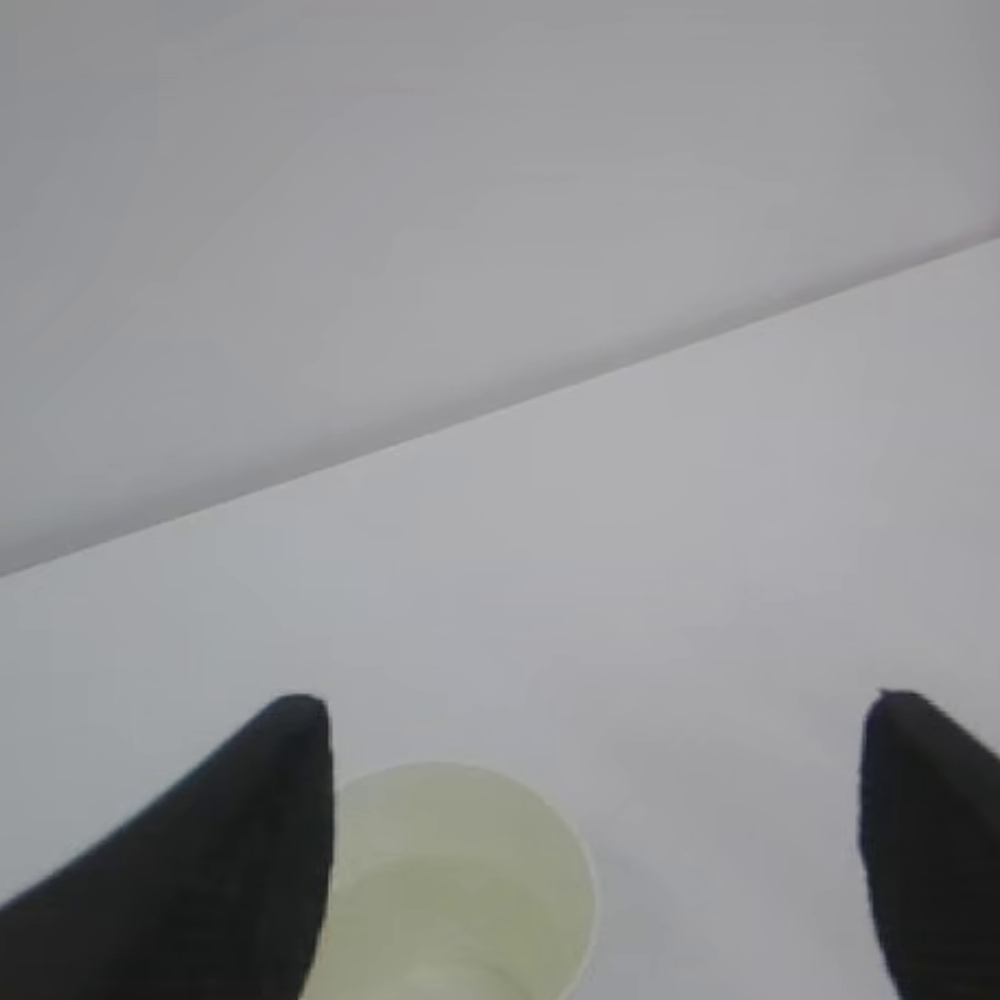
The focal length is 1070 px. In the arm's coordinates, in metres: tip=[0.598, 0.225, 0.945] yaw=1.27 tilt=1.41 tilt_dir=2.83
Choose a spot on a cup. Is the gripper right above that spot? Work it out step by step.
Cup: at (454, 915)
Going straight down, the gripper lands: below the image
Gap right in the image ≈ -0.027 m
Gap up in the image ≈ 0.101 m
Image right, in the arm's axes = (cos(yaw), sin(yaw)) = (cos(1.27), sin(1.27)) = (0.296, 0.955)
Image up, in the arm's axes = (-sin(yaw), cos(yaw)) = (-0.955, 0.296)
Move = gap right · image right + gap up · image up = -0.027 · (0.296, 0.955) + 0.101 · (-0.955, 0.296) = (-0.104, 0.004) m
New position = tip + move = (0.598, 0.225) + (-0.104, 0.004) = (0.494, 0.229) m
Distance to move = √((-0.104)² + 0.004²) = 0.104 m
Lined up (within 0.02 m)? 0.104 ≥ 0.02, so no
